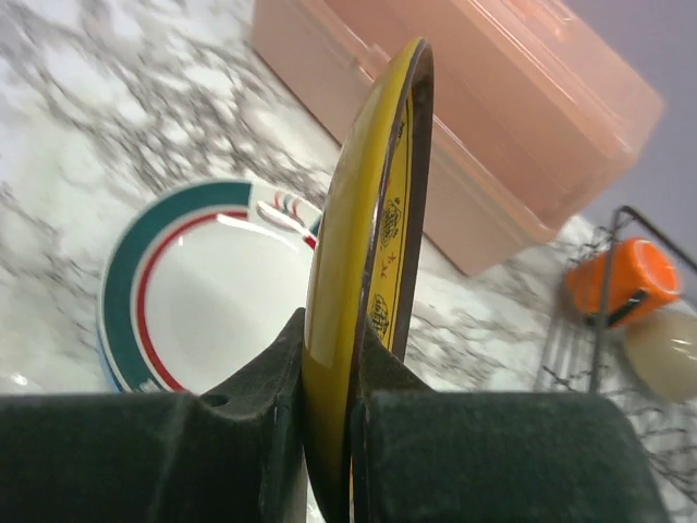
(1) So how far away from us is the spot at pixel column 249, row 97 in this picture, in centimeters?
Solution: The depth is 48.2 cm.
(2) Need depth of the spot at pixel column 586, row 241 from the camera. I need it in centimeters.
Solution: It's about 65.6 cm away.
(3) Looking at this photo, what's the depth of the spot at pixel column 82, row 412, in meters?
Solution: Maybe 0.033 m.
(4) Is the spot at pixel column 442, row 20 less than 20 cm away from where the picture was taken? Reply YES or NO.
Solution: NO
